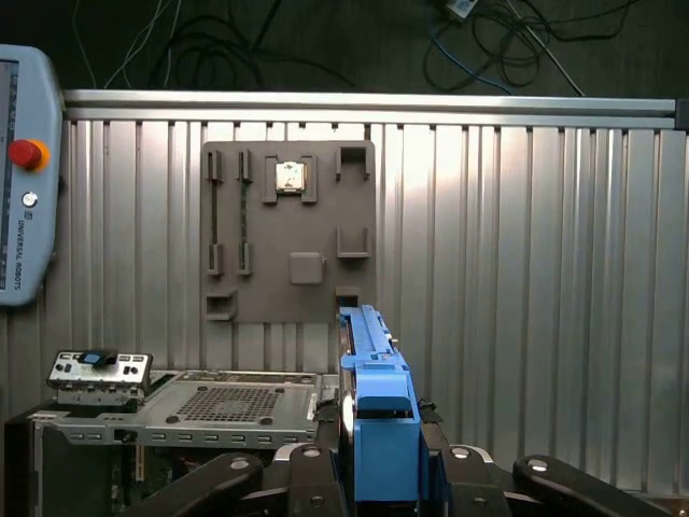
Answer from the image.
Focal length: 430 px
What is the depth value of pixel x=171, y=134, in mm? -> 516
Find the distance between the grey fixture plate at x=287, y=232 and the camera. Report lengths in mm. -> 510
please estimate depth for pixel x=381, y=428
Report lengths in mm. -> 129
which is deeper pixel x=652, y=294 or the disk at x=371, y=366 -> pixel x=652, y=294
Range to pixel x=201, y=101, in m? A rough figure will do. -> 0.51
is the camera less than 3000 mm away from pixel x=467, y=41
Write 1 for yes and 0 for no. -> 1
